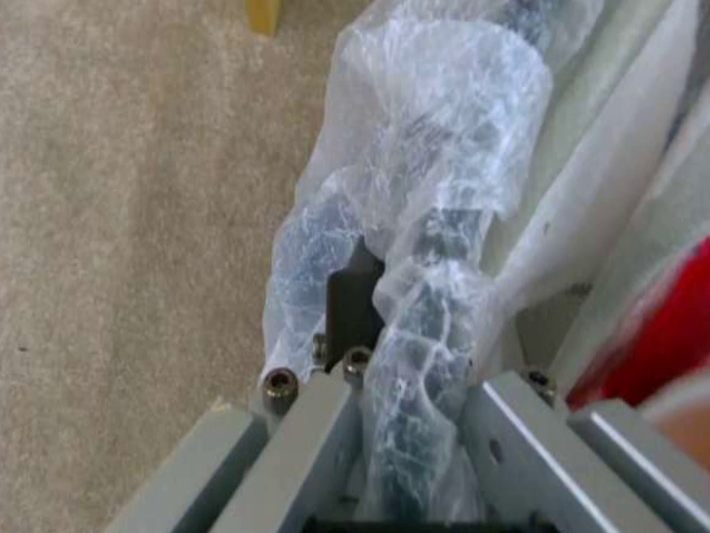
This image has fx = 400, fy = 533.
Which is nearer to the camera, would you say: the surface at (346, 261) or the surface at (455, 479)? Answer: the surface at (455, 479)
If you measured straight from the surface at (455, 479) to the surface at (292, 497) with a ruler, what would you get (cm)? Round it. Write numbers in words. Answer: five centimetres
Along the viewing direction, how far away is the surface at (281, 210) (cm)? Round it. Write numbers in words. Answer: thirty-six centimetres
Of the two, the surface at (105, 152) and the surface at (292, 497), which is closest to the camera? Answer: the surface at (292, 497)
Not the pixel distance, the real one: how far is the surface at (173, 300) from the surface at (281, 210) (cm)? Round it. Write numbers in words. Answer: eleven centimetres
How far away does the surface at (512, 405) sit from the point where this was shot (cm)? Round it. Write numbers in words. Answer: nine centimetres
